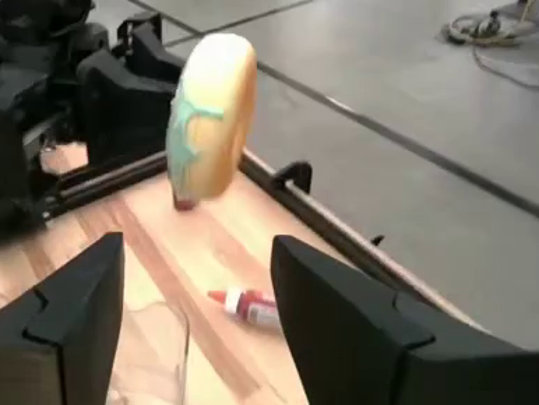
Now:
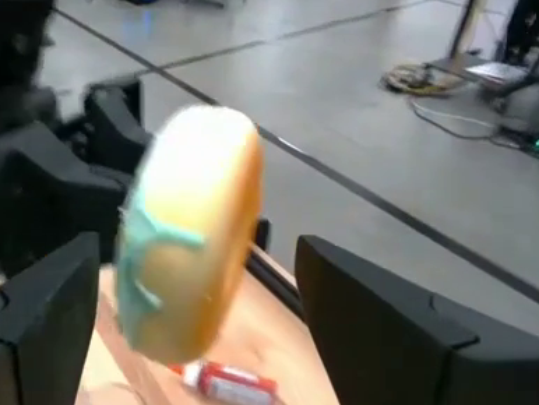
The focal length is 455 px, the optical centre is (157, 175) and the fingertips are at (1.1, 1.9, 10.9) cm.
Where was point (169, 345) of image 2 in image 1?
[203, 181]
